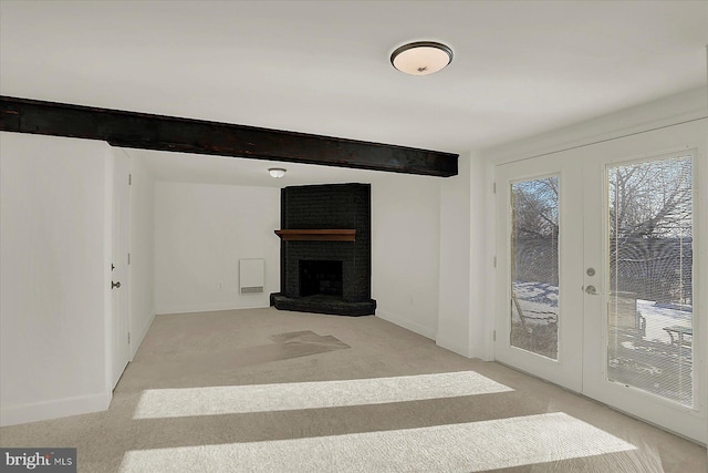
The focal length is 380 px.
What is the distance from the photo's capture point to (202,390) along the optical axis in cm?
314

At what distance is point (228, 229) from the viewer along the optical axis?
259 inches

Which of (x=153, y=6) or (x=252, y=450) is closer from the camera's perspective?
(x=153, y=6)

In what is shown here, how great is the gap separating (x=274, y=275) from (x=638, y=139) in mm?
5652

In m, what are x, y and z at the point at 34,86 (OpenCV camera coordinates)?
(-1.93, -0.90, 2.31)

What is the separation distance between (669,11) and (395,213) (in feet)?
14.3

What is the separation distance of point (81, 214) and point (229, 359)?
198 centimetres

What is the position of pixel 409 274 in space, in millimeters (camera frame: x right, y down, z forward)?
(795, 535, 5445)

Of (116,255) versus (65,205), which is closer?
(65,205)

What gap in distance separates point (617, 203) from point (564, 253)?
575mm

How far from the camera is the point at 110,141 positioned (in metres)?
2.81

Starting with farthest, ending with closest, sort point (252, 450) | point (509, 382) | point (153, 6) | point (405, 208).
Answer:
point (405, 208) → point (509, 382) → point (252, 450) → point (153, 6)

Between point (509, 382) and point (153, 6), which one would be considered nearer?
point (153, 6)

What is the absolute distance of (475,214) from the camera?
4.08 metres

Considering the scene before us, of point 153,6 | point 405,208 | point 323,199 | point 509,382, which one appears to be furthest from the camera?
point 323,199

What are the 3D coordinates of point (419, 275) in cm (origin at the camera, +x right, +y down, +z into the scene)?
(90, 53, 523)

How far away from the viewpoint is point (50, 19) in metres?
1.58

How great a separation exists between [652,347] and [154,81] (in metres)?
3.63

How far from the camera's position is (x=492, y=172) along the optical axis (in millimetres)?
4008

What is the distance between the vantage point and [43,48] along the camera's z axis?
1.83m

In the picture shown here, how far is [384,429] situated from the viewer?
2508 millimetres

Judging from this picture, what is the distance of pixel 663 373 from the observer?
255 cm

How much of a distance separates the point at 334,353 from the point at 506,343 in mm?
1771
